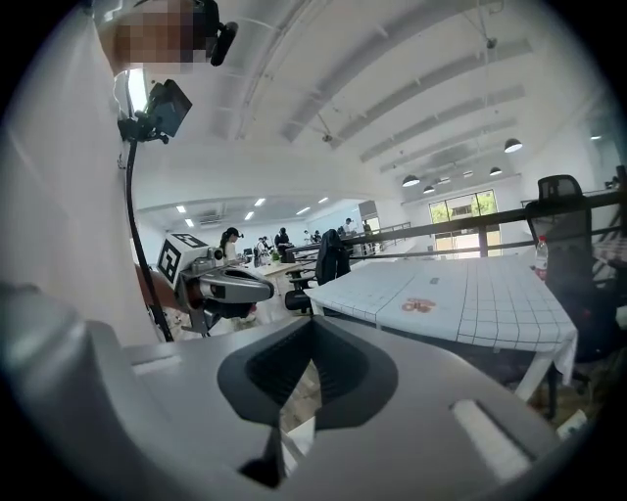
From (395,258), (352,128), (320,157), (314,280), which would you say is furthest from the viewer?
(320,157)

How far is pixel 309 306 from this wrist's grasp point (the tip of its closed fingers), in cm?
169.6

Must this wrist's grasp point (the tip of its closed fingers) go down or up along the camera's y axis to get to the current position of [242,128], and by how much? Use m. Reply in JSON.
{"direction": "up", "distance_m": 2.177}

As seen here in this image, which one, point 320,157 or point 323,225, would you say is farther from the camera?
point 323,225

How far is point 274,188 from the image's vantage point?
2947 millimetres

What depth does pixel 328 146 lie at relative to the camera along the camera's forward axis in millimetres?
3516

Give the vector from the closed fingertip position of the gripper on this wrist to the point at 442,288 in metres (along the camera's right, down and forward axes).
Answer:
(0.601, 0.143, 0.438)

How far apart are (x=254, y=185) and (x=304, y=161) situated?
139.0cm

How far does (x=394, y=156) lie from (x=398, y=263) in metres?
4.64

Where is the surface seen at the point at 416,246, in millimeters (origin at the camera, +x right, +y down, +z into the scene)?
(4109, 2, 5229)

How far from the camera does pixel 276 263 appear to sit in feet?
9.58

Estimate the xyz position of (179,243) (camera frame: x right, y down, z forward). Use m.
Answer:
(-0.205, -0.004, 0.180)

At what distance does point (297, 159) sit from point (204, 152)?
78.92 inches

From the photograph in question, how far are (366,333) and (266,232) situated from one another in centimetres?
555.5

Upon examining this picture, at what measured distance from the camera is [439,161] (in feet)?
12.76

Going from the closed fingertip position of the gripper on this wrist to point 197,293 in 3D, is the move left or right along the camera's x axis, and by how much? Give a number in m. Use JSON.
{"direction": "left", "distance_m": 0.165}

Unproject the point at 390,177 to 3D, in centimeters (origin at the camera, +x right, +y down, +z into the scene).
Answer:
(301.6, -271.2, 517.0)

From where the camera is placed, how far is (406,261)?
1133 mm

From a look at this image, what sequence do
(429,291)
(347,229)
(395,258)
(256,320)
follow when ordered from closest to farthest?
(429,291) < (395,258) < (256,320) < (347,229)

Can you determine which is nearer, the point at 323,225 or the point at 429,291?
the point at 429,291

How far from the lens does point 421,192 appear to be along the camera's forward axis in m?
4.95

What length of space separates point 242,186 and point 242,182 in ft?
0.27

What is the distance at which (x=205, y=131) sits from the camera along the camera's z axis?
1.89m

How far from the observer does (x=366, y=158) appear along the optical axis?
4.11 meters

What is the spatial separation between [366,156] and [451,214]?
382.9cm

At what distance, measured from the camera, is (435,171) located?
14.338ft
